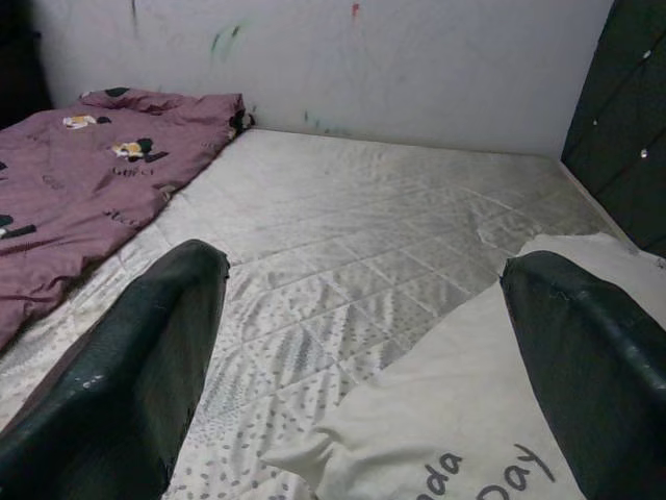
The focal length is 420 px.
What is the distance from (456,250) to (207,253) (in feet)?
2.71

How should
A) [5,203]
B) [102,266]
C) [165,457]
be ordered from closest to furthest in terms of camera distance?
[165,457]
[102,266]
[5,203]

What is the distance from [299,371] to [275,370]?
3.3cm

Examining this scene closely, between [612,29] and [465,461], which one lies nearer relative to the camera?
[465,461]

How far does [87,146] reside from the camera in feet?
3.94

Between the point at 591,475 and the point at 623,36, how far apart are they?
51.60 inches

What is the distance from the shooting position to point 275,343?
621 millimetres

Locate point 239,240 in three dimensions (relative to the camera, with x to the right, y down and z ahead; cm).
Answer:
(-19.2, -1.5, 85.8)

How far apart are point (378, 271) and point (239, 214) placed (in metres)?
0.36

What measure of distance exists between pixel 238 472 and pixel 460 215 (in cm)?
75.3

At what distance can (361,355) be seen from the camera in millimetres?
609

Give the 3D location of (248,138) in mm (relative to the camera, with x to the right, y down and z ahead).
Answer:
(-288, -366, 1404)

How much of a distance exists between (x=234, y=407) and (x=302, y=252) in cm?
36.4

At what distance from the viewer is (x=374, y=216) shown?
97.8cm

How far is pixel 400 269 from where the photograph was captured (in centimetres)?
79.9

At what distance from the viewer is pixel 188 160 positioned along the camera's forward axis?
3.755 feet

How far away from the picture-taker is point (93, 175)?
1028 millimetres

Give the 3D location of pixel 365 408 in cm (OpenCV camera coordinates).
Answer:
(2.9, 15.0, 39.3)

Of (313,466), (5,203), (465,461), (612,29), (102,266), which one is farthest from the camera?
(612,29)

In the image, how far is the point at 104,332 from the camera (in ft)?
0.20

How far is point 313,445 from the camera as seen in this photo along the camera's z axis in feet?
1.29

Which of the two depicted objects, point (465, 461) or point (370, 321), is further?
point (370, 321)

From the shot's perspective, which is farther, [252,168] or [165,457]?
[252,168]
